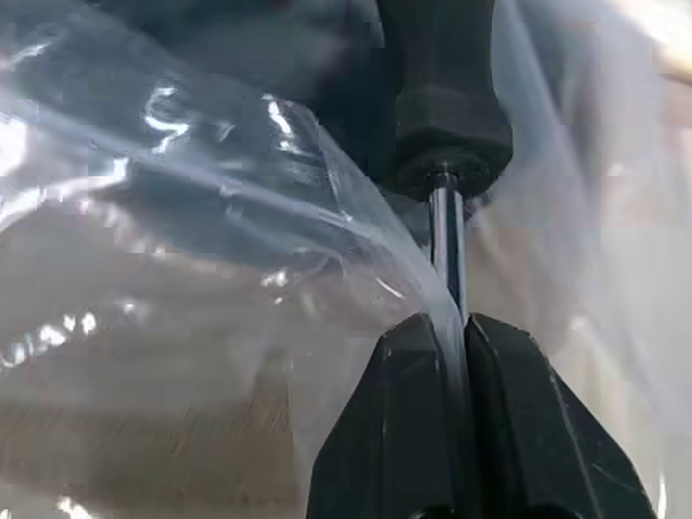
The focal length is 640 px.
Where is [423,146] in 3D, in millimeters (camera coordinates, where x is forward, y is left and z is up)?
(110, -14, 19)

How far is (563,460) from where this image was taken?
0.063 m

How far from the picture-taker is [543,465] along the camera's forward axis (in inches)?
2.44

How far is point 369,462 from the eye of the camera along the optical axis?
0.065 meters

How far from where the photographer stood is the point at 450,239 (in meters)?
0.109

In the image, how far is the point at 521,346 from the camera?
0.271 feet

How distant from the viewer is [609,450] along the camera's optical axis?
0.066m

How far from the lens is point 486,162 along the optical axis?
4.50 inches

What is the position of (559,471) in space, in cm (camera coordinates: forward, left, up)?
(6.1, -2.2, -2.2)

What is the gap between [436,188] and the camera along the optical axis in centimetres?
11.2

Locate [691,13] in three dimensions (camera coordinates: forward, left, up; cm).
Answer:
(36.2, -20.2, 14.4)

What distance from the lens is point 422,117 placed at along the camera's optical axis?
4.26 inches
